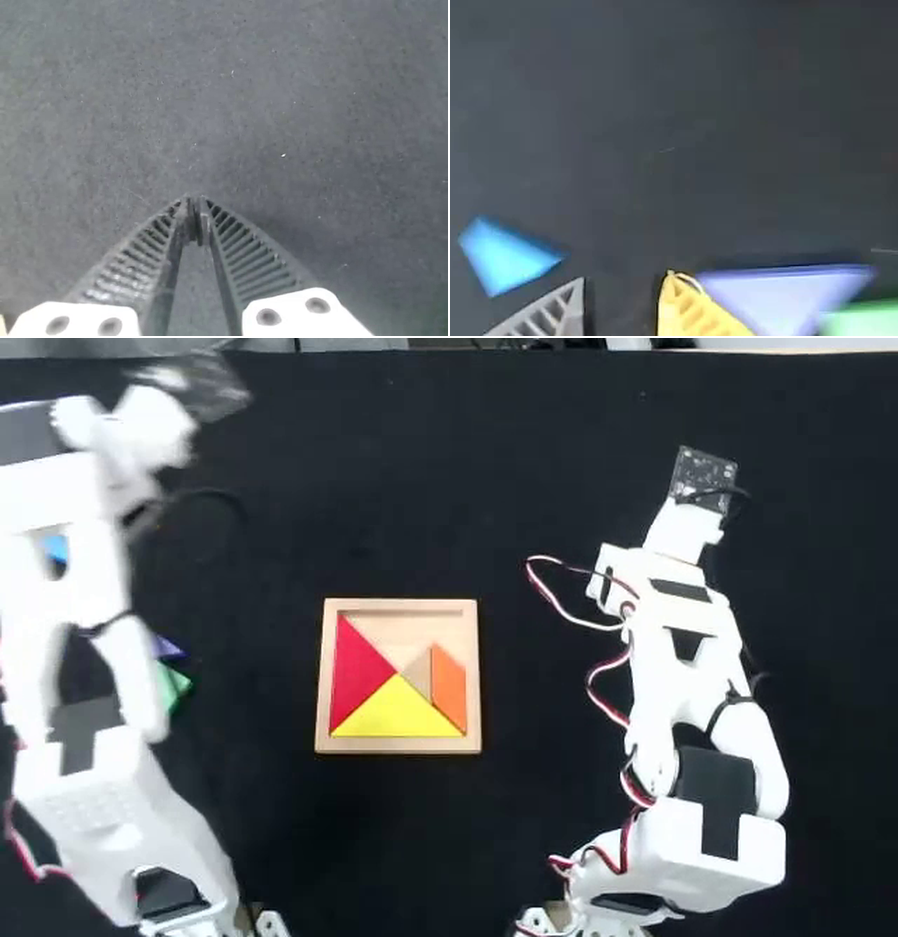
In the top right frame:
Report the point-to-point distance between the purple triangle seen at [782, 294] and the point at [633, 103]. Answer in centimeters.
9.7
For this image, is the camera closer to the purple triangle seen at [782, 294] or not, when compared with the blue triangle seen at [507, 258]? Write 1 for yes and 0 for no.
1
Could you estimate how far the point at [519, 154] is from the camera in centimeters?
26.2
How far from the camera would you say the point at [782, 213] is in centimeters?
23.3
